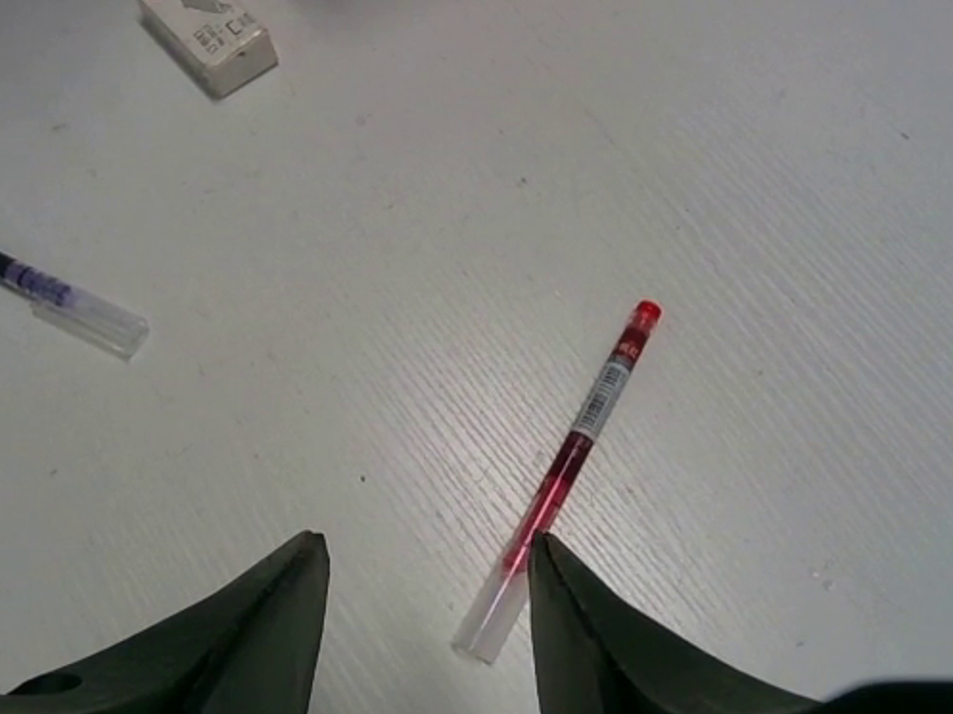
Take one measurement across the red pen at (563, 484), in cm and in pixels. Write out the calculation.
True size ≈ 14.1 cm
Opposite edges: (471, 654), (660, 309)
Size in pixels = √((660 − 471)² + (654 − 309)²) = 393 px
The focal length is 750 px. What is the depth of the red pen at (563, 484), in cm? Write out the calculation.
Depth = focal length × true size / size in pixels = 750 × 14.1 / 393 = 26.9 cm
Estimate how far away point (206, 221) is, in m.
0.29
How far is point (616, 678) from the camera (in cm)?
8.0
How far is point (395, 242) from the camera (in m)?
0.29
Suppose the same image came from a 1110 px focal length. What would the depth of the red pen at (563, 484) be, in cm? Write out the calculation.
Depth = focal length × true size / size in pixels = 1110 × 14.1 / 393 = 39.8 cm
